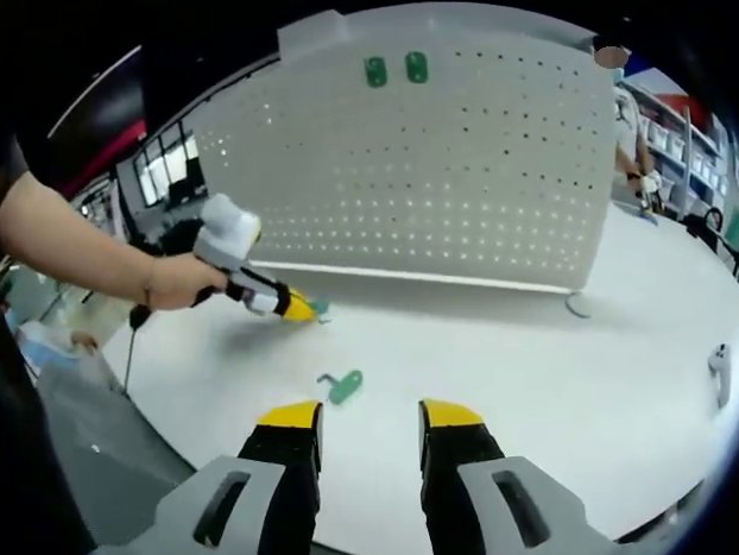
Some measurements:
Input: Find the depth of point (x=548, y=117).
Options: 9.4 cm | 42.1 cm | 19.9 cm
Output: 19.9 cm
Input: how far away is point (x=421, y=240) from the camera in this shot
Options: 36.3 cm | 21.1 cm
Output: 36.3 cm
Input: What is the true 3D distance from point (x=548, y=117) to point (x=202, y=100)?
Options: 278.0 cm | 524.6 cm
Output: 524.6 cm
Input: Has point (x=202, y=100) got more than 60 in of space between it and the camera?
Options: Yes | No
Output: Yes
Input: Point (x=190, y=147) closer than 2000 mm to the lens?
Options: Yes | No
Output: No
